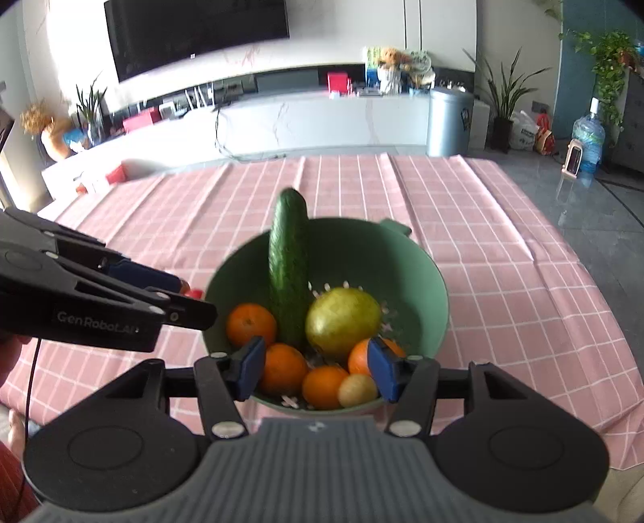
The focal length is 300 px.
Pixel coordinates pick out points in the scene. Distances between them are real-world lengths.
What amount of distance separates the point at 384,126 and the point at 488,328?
1598 mm

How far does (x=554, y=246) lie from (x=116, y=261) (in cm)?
52.4

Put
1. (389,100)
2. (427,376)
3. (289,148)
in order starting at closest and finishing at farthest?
(427,376), (389,100), (289,148)

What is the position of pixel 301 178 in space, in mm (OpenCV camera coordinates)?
(-31, -173, 538)

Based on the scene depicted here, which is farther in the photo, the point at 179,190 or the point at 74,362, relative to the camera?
the point at 179,190

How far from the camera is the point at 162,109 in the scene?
1671 mm

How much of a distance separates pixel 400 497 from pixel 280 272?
229mm

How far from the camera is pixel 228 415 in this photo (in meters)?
0.062

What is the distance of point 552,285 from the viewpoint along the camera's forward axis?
11.87 inches

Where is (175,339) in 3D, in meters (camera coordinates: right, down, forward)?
(-0.157, 0.074, 0.299)

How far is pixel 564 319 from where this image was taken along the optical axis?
0.264 m

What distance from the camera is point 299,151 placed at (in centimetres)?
167.6

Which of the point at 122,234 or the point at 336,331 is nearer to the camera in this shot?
the point at 336,331

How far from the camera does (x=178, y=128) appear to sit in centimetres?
157.5

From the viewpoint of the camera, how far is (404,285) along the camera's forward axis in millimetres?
277

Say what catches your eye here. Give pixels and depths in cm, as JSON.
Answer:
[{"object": "small pale yellow fruit", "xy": [357, 389], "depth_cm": 18.9}, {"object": "large yellow-green round fruit", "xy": [342, 320], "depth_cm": 23.4}, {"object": "long dark green cucumber", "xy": [287, 274], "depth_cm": 26.0}]

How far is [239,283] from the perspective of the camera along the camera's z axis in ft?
0.890

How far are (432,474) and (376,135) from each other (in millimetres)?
1814
